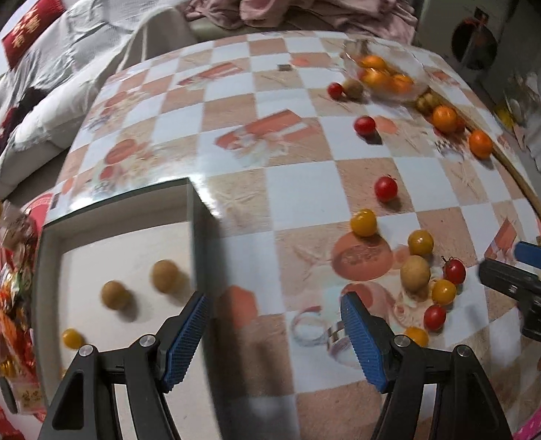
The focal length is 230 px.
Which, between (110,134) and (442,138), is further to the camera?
(110,134)

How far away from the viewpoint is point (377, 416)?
0.112 metres

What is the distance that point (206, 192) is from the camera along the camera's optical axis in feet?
0.661

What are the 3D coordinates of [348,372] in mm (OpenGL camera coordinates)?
(56, -109, -132)

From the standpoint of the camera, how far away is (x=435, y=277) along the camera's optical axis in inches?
6.09

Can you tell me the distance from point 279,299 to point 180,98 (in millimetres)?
288

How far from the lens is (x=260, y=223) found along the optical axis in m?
0.185

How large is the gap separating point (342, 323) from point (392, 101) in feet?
0.918

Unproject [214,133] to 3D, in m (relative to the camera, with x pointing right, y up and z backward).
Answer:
(-0.061, 0.096, -0.233)

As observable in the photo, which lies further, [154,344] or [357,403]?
[357,403]

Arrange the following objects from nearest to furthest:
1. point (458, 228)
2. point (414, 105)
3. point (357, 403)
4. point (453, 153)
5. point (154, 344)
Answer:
point (154, 344) → point (357, 403) → point (458, 228) → point (453, 153) → point (414, 105)

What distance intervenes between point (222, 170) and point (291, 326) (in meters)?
0.150

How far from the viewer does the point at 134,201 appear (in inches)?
6.98

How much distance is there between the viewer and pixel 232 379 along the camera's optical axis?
135 mm

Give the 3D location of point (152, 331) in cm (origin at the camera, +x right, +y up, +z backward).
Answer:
(-9.4, -8.6, -14.8)

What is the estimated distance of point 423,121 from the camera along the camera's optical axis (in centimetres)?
23.3

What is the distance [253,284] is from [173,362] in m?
0.103

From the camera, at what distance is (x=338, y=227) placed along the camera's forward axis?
0.590 feet

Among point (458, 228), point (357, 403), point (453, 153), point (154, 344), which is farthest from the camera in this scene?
point (453, 153)

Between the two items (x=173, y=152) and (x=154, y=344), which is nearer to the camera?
(x=154, y=344)

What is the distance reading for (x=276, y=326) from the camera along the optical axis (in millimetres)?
151

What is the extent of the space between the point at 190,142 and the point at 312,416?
0.281 meters

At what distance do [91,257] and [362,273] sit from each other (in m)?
0.255
